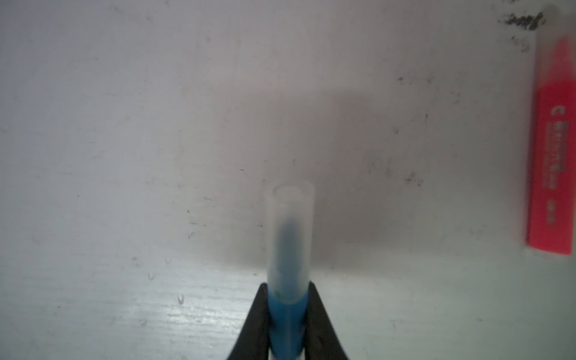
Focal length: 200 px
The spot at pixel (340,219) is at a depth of 5 inches.
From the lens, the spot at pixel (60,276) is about 4 inches away.
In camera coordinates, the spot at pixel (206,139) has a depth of 4 inches.
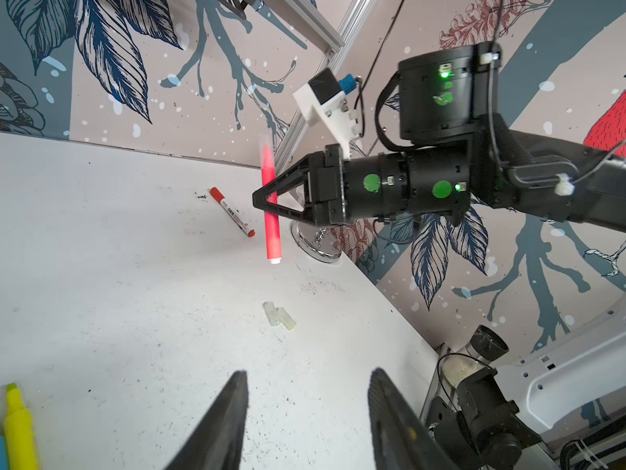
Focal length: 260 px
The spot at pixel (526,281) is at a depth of 23 inches.
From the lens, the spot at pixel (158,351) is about 12 inches away.
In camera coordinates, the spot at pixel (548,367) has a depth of 13 inches.
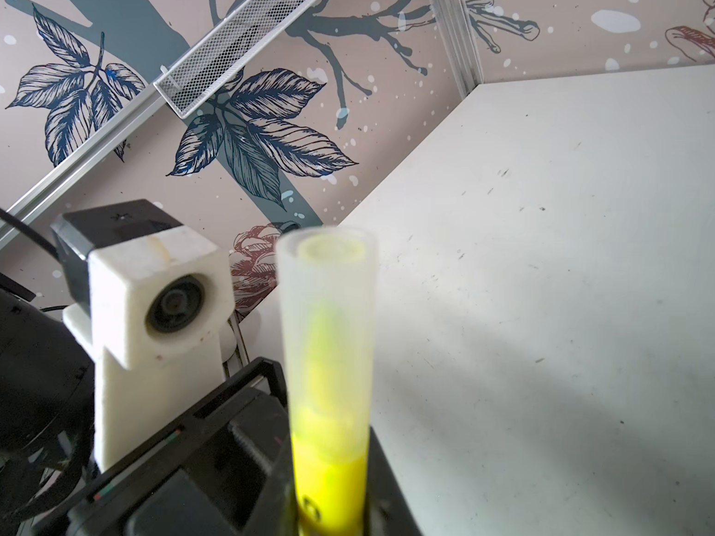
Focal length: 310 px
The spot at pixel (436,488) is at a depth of 11 inches.
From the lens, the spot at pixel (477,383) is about 13 inches away.
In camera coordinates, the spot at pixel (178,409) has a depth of 5 inches.
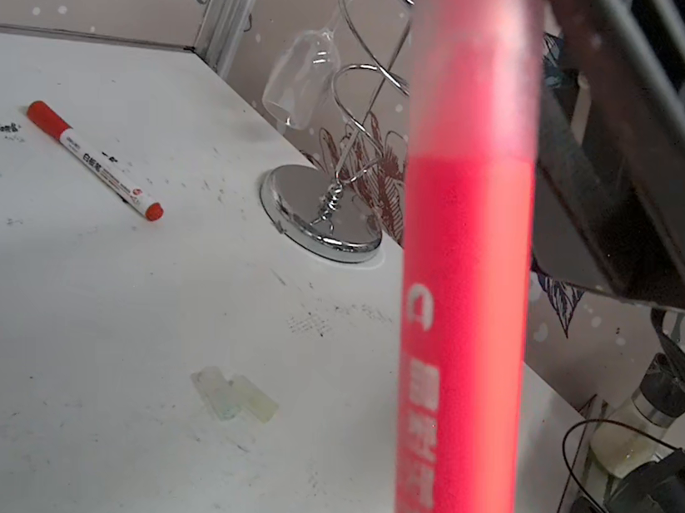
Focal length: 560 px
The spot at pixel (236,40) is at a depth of 35 inches.
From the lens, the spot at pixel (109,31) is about 31 inches away.
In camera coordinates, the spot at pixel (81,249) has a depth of 19 inches.
